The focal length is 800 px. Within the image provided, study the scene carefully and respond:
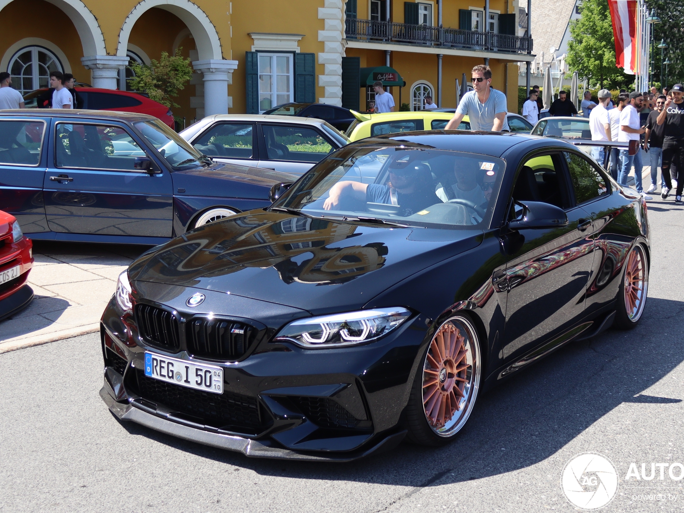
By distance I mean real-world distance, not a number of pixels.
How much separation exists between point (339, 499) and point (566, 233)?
2.43m

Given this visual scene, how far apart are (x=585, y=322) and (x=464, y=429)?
1643 mm

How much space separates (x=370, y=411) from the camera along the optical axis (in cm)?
348

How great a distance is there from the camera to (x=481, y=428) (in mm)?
4248

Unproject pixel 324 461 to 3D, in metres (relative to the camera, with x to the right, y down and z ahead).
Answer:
(-0.08, 0.90, 3.48)

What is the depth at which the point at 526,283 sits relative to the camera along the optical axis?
4522mm

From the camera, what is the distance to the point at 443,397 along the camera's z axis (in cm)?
396

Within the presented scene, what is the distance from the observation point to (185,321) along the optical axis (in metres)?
3.61

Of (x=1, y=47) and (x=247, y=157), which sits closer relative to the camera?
(x=247, y=157)

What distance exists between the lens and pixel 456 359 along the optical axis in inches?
157

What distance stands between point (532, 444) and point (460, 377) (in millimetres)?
489

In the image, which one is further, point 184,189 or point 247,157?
point 247,157

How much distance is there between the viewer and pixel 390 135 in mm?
5558

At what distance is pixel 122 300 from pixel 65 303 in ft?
9.36

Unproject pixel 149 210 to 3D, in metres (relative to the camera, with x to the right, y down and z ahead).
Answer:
(-1.95, -0.47, 8.06)

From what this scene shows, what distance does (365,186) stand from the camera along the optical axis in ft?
16.2

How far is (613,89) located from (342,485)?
213 ft

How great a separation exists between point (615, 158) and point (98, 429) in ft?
39.7

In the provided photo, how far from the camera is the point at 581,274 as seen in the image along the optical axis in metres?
5.16

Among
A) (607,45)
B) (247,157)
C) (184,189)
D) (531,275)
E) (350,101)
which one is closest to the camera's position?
(531,275)

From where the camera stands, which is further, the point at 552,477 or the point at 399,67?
the point at 399,67

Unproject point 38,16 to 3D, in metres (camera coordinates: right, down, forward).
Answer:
(-8.30, -6.56, 21.63)

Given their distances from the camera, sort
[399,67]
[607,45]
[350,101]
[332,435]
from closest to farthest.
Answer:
[332,435], [350,101], [399,67], [607,45]
